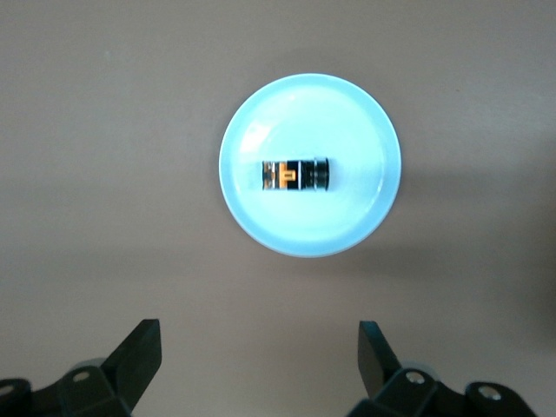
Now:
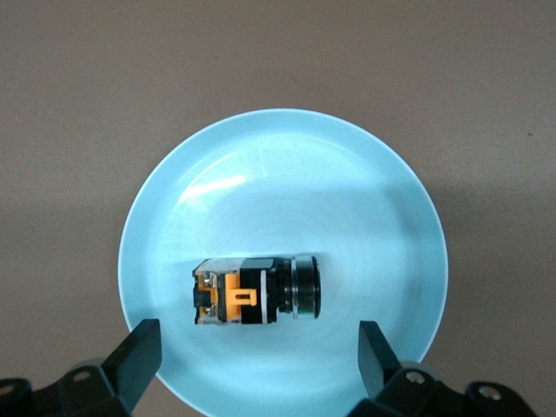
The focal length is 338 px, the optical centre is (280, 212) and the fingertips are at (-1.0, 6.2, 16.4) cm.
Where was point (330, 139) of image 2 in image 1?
[339, 92]
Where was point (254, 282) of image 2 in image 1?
[295, 167]
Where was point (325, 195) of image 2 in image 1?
[334, 124]
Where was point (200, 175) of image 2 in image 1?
[263, 112]
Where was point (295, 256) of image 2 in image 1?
[316, 158]
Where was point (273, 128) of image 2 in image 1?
[306, 85]
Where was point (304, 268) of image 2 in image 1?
[321, 164]
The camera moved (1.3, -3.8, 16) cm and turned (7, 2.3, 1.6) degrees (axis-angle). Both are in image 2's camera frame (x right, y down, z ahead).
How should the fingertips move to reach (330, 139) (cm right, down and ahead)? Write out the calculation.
In image 1: (339, 92)
Lens distortion: small
With the camera's turn undone = (339, 92) rotated by (-7, -2.3, -1.6) degrees = (321, 136)
Parallax in x = 321 - 330 = -9 px, too small to triangulate
Depth by eye ≈ 19.1 cm
Right of the camera = (x - centre x) × depth / focal length = (330 - 280) × 19.1 / 338 = 2.8 cm
Down from the camera = (y - centre y) × depth / focal length = (139 - 212) × 19.1 / 338 = -4.1 cm
Offset = (right, down, depth) - fingertips = (2.8, -4.1, 19.1) - (-1.0, 6.2, 16.4) = (3.8, -10.3, 2.7) cm
Between the fingers? no
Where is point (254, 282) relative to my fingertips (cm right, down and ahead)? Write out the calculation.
In image 1: (295, 167)
Lens distortion: small
With the camera's turn undone = (295, 167) rotated by (-7, -2.3, -1.6) degrees = (281, 208)
Parallax in y = 208 - 282 = -74 px
Pixels from centre = 208 - 212 = -4 px
Depth = (focal length × move down - pixels from centre × move ahead) / parallax = (338 × (-3.8) - (-4) × 16) / (-74) = (-1284.4 - (-64)) / (-74) = -1220.4 / (-74) = 16.5 cm
Right of the camera = (x - centre x) × depth / focal length = (254 - 280) × 16.5 / 338 = -1.3 cm
Down from the camera = (y - centre y) × depth / focal length = (282 - 212) × 16.5 / 338 = 3.4 cm
Offset = (right, down, depth) - fingertips = (-1.3, 3.4, 16.5) - (-1.0, 6.2, 16.4) = (-0.3, -2.8, 0.1) cm
Between the fingers? no
